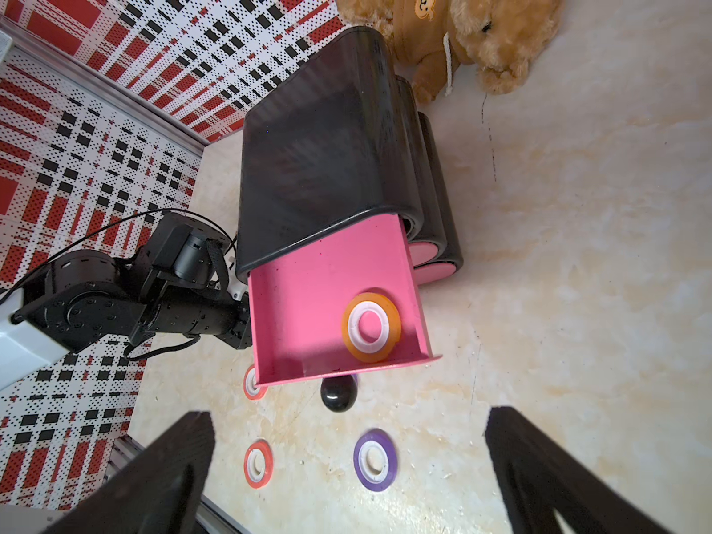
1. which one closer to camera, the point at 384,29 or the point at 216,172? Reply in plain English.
It looks like the point at 384,29 is nearer.
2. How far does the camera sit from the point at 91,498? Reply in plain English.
That's 62 mm.
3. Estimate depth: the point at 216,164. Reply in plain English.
The camera is 785 mm from the point at 216,164.
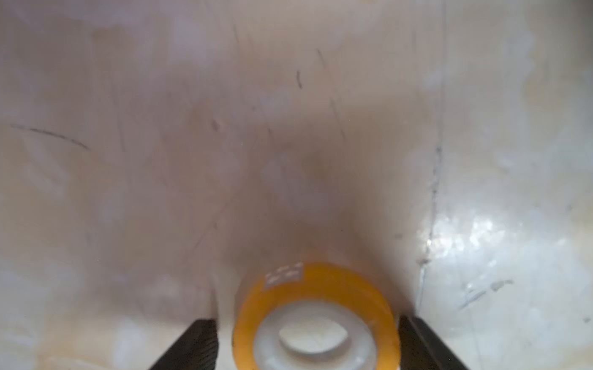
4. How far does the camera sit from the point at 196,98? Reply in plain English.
That's 77 mm.
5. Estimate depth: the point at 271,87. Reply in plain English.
The camera is 75 mm from the point at 271,87.
